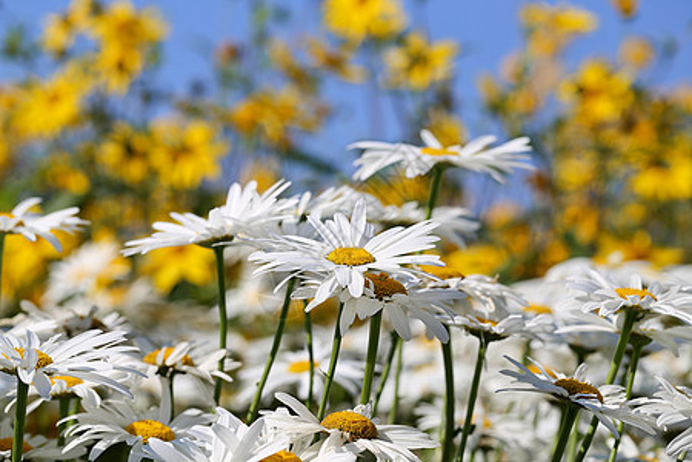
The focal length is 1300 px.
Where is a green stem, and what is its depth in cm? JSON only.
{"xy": [220, 318], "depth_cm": 58.2}
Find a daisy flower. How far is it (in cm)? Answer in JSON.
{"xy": [348, 253], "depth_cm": 51.1}
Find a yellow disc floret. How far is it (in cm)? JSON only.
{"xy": [351, 425], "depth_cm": 48.5}
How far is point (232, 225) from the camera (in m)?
0.56
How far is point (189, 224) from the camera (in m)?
0.58
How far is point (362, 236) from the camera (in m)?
0.54
